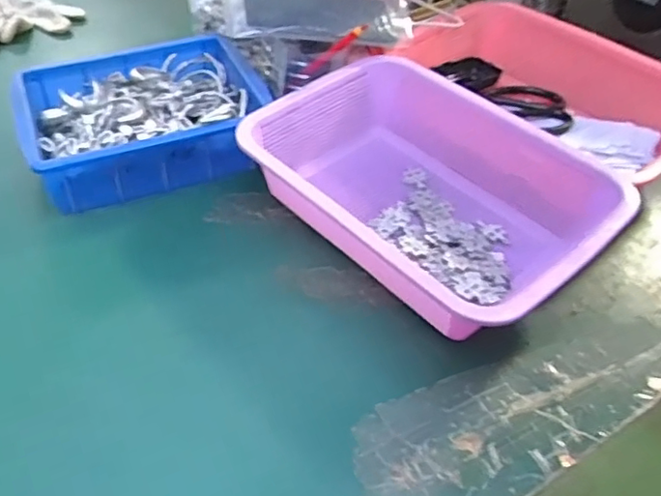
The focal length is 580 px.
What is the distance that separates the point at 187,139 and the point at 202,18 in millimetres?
205

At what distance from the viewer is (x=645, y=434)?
123.7cm

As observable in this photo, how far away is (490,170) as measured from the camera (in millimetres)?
606

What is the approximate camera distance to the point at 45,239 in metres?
0.52

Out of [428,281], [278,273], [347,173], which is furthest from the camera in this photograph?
[347,173]

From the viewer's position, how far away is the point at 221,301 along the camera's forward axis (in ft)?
1.61

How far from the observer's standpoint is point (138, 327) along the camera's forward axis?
0.47 meters

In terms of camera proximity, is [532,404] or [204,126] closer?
[532,404]

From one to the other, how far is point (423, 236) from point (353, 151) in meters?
0.13

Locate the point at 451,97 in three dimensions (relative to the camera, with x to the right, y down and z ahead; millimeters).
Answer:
(120, -151, 600)

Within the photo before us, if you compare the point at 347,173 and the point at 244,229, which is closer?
the point at 244,229

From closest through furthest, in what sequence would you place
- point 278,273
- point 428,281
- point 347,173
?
1. point 428,281
2. point 278,273
3. point 347,173

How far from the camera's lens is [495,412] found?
1.492 feet

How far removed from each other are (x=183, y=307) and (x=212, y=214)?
0.387 ft

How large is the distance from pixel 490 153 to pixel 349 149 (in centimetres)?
14.1

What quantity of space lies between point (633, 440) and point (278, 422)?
1.05 m

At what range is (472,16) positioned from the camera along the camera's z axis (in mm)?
716

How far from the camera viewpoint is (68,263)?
49.9 centimetres

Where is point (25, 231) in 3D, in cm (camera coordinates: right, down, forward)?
(-29.3, -1.6, 53.2)

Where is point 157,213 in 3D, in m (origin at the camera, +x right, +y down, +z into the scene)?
(-0.170, -0.034, 0.556)

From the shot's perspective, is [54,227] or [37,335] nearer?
[37,335]

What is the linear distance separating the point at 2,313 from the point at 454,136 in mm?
463

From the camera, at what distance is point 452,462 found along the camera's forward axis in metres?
0.43
